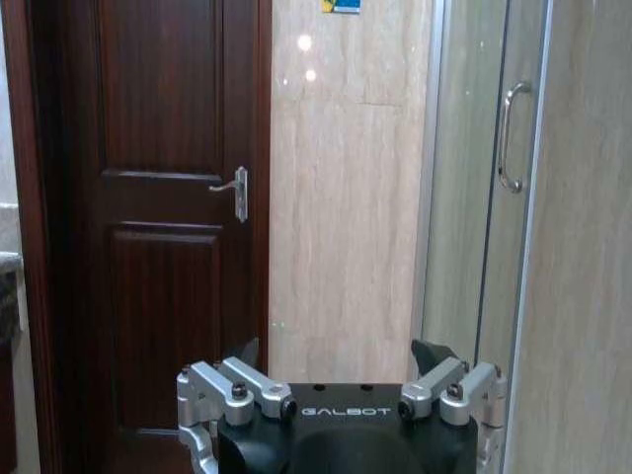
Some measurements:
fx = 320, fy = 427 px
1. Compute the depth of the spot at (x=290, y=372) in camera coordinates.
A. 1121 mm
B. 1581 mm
A
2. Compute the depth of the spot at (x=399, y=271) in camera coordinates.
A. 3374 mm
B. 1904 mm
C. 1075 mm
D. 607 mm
C
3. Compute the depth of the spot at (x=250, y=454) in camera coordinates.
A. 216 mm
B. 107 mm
B
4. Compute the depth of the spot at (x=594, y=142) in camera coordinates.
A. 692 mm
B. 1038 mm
B
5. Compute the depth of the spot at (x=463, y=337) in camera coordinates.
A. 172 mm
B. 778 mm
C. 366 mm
B
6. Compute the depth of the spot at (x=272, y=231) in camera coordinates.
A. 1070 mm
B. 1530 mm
A
